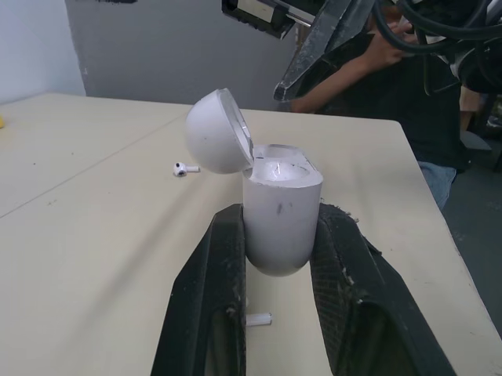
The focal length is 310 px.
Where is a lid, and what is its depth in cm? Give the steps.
Position in the image: (216, 132)
Edge pixels: (202, 99), (231, 172)
Size in the image = √((231 − 202)² + (172 − 99)²) = 79 px
True size ≈ 2.0 cm
Depth = focal length × true size / size in the image = 310 × 2.0 / 79 = 7.8 cm
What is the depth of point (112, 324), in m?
0.181
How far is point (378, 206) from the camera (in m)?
0.299
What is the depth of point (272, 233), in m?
0.077
